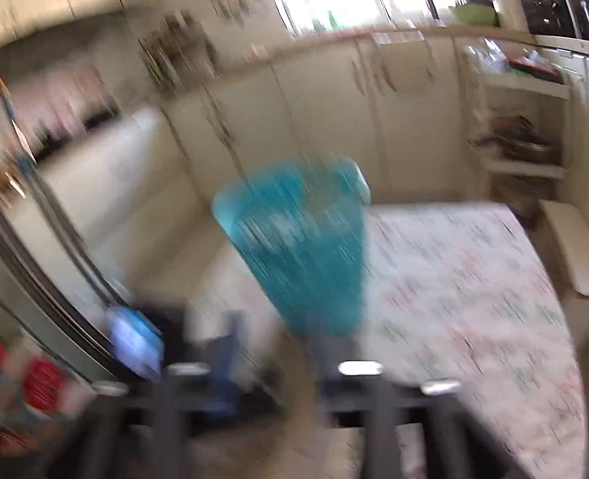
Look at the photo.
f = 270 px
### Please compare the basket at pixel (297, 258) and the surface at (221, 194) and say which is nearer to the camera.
basket at pixel (297, 258)

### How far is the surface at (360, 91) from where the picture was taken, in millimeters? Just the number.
922

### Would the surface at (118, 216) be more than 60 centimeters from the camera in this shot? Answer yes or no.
yes

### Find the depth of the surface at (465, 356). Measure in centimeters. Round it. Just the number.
21

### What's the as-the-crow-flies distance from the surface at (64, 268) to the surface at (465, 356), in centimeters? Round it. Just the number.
131

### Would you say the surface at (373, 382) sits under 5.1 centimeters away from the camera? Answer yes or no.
no

